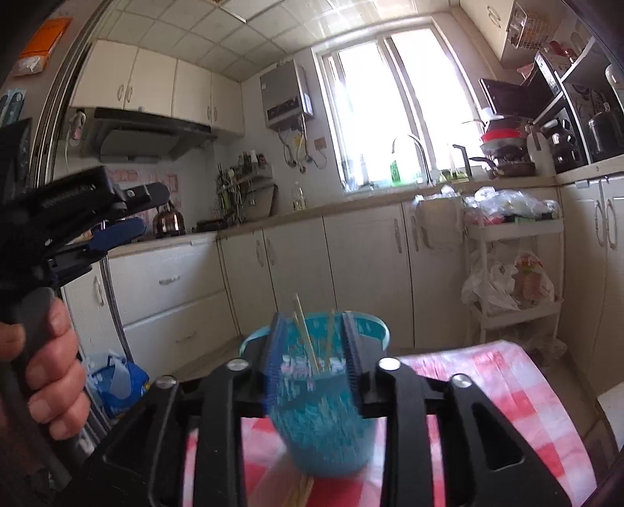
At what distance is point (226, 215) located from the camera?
1.738 metres

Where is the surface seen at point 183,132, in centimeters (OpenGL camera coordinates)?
(-91.1, 89.9, -132.4)

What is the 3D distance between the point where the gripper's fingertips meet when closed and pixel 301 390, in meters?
0.063

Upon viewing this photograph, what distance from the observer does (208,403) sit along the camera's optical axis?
2.40 inches

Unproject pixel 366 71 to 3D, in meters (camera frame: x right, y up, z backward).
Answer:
(0.423, 1.525, -1.445)

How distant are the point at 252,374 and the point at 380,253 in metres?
1.001

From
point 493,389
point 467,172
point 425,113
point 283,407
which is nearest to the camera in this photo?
point 283,407

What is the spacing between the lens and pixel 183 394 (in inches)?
2.68

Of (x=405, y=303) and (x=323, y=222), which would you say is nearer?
(x=405, y=303)

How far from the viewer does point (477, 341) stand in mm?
757

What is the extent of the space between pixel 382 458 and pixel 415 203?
0.816 metres

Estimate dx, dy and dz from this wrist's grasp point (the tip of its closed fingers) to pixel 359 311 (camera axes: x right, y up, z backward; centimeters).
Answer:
(22.0, -20.6, -99.4)

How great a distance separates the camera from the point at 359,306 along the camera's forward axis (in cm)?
112.0

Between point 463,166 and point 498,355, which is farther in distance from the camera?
point 463,166

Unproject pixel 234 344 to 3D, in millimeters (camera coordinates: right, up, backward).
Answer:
(-539, -565, -1510)

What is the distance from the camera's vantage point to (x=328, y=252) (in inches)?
45.12

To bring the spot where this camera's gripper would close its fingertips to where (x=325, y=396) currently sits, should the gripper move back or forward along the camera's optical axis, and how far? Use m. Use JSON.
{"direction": "forward", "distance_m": 0.026}

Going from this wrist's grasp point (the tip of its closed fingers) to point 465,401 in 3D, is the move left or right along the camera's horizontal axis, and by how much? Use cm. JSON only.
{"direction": "right", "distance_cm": 4.8}

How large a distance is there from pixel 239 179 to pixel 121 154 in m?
1.021

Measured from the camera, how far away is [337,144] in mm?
1605

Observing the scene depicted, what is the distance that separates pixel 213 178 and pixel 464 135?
2.057 meters

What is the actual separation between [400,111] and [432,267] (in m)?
1.217

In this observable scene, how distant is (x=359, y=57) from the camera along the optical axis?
4.727 ft

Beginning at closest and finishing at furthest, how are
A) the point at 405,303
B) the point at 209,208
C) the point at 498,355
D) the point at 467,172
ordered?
1. the point at 498,355
2. the point at 405,303
3. the point at 467,172
4. the point at 209,208

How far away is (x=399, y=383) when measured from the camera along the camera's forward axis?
0.068 m

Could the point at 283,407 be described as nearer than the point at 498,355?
Yes

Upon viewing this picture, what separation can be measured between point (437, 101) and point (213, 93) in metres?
1.808
